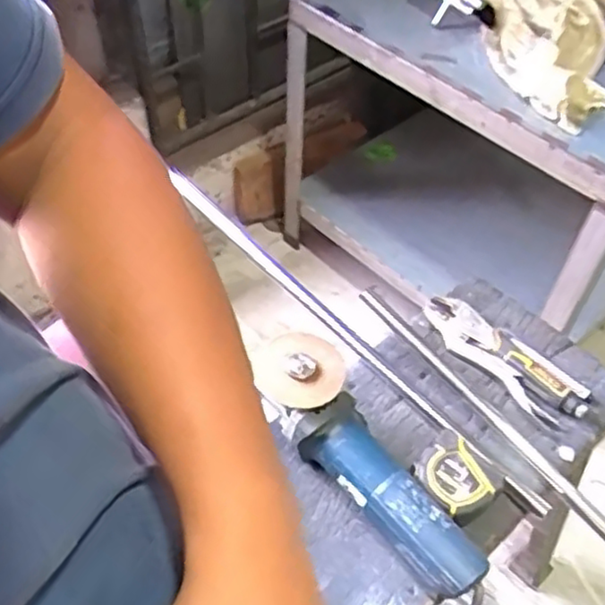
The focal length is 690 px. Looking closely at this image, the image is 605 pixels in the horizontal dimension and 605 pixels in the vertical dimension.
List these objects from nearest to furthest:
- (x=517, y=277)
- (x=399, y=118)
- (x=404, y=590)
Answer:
(x=404, y=590) → (x=517, y=277) → (x=399, y=118)

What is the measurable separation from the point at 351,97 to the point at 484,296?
0.81m

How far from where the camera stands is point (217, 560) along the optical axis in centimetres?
28.7

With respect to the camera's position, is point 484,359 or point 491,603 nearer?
point 484,359

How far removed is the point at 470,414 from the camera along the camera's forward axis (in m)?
0.76

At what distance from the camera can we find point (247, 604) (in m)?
0.27

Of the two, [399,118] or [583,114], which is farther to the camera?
[399,118]

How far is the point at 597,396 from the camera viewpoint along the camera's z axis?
0.78 meters

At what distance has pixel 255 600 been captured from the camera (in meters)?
0.27

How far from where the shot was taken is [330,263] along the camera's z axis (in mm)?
1426

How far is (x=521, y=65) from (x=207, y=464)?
781mm

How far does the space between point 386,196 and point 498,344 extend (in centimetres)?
66.4

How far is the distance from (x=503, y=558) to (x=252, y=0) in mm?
1050

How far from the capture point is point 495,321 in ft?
2.82

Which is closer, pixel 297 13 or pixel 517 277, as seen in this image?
pixel 297 13

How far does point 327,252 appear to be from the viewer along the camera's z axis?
1.44 m

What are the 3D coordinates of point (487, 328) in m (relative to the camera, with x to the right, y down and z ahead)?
(0.218, 0.031, 0.820)

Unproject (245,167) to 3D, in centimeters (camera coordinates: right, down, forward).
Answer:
(-12.0, -28.4, 145.6)

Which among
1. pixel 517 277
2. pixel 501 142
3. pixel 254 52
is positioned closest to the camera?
pixel 501 142

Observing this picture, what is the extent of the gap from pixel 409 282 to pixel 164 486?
0.89m

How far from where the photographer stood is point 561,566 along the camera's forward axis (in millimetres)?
1045

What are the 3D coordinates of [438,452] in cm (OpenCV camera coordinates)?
(13.7, 15.0, 69.4)

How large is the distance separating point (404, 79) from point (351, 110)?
0.61 metres
